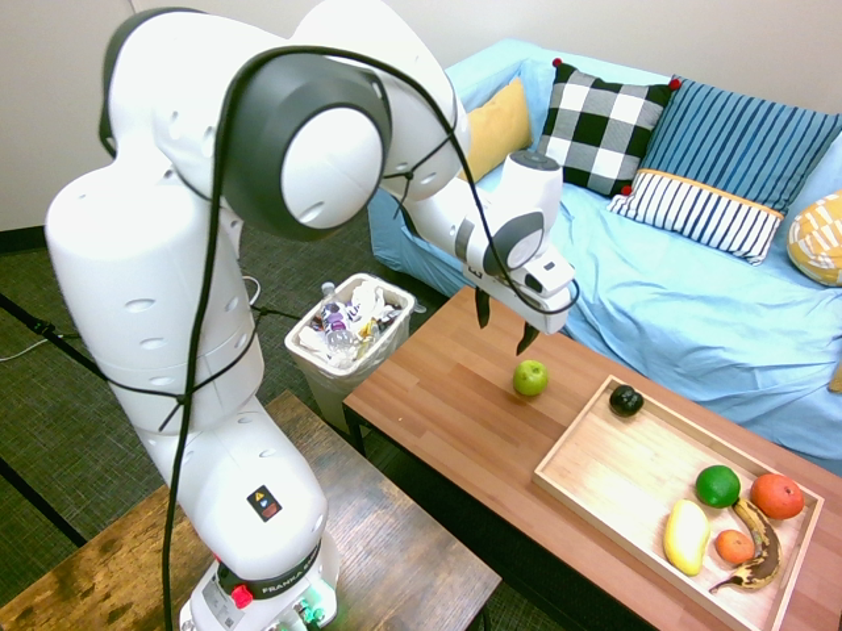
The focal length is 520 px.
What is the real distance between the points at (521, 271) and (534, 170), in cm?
15.3
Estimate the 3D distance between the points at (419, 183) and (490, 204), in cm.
21.1
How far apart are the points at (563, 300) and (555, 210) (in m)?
0.137
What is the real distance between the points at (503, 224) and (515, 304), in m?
0.218
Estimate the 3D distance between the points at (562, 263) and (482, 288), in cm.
16.7
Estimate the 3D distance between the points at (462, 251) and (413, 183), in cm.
22.0
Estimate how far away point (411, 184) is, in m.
0.480
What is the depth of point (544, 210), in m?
0.701
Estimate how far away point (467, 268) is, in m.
0.898
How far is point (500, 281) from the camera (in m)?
0.844
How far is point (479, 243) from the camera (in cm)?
66.0
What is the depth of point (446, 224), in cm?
68.7
